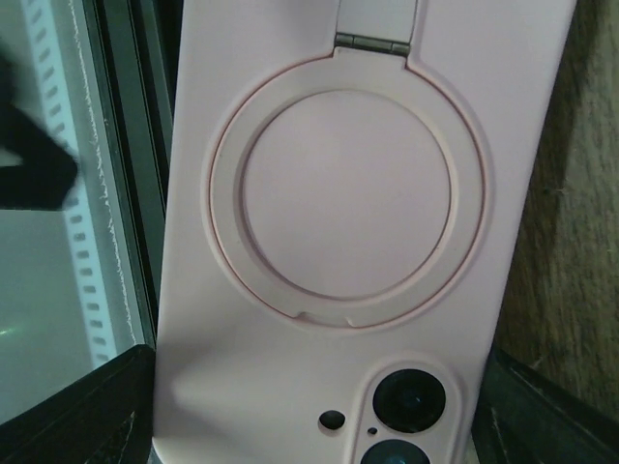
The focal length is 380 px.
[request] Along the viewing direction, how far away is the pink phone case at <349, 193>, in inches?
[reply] 3.0 in
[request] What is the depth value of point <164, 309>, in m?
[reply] 0.084 m
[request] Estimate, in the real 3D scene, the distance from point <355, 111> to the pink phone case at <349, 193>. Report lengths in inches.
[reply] 0.6 in
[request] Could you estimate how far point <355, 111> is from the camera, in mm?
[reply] 74 mm
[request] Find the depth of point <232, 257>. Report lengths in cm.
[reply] 7.9 cm
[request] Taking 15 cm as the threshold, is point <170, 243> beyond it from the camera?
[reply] no
